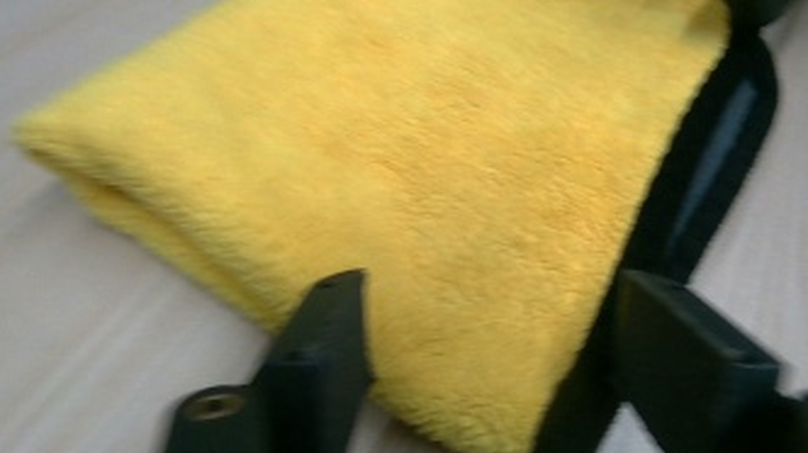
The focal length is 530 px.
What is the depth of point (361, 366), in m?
0.091
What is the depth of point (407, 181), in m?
0.143
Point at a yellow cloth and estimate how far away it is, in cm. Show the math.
Position in the image: (410, 132)
Endpoints: (180, 27), (624, 236)
Apparent span = sqrt((624 - 180)^2 + (236 - 27)^2) = 491 px
True span ≈ 14.1 cm
Depth = focal length * true span / apparent span = 530 * 14.1 / 491 = 15.2 cm
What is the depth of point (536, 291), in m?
0.119
